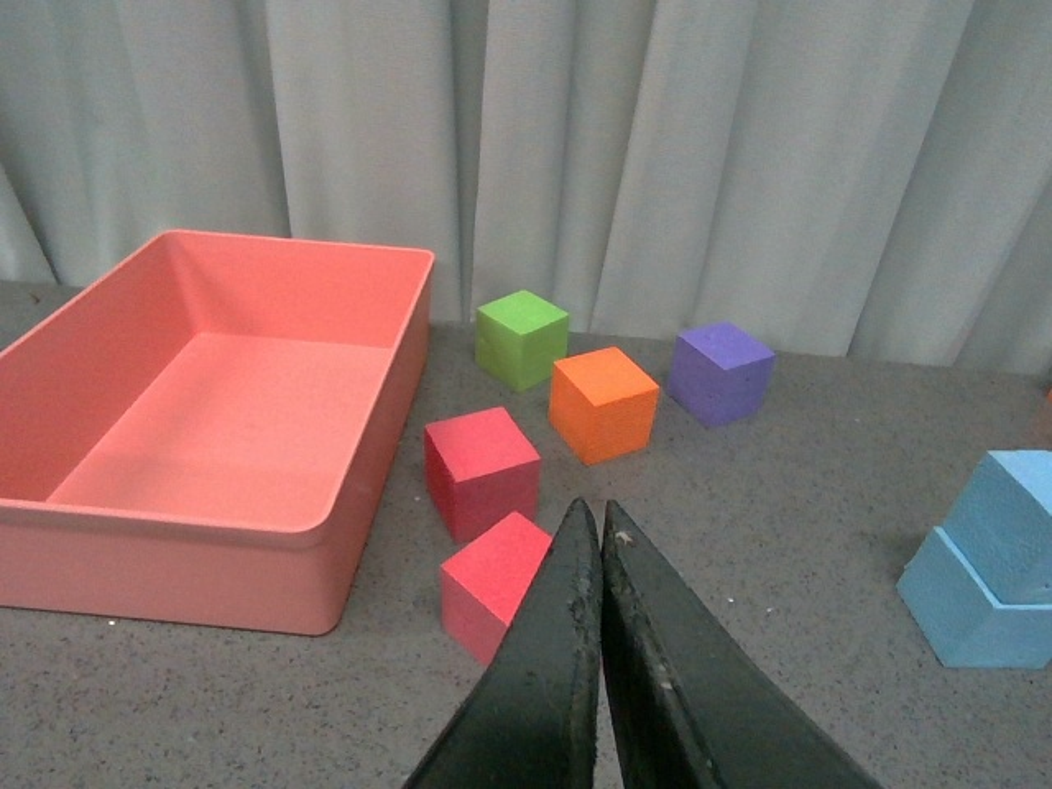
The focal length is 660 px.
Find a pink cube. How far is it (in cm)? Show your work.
Pixel: (487, 579)
Edges: (454, 638), (516, 514)
Span in pixels = √((516 - 454)² + (638 - 514)²) = 139 px
Physical span ≈ 7.9 cm
Distance from the camera = focal length × physical span / span in pixels = 660 × 7.9 / 139 = 37.5 cm
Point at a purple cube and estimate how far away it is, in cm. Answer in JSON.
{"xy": [720, 365], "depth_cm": 53.4}
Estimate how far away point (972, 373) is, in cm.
67.1
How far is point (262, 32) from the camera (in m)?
0.558
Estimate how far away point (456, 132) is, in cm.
58.8
